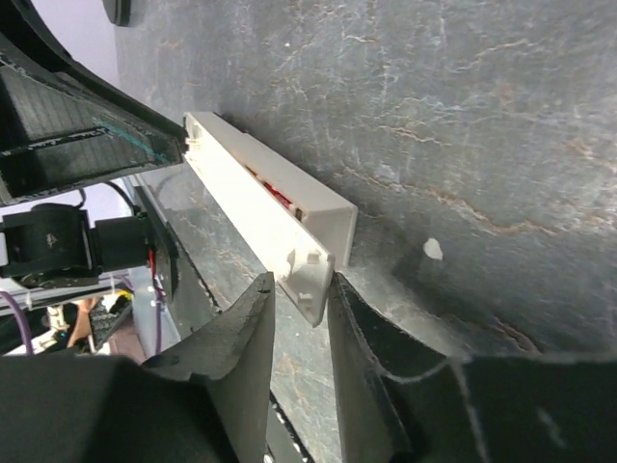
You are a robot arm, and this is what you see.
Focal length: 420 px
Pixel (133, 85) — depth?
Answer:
It's 20.4 inches away.
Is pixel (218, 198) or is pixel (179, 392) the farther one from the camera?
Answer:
Pixel (218, 198) is further away.
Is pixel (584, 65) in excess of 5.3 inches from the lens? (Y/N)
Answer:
N.
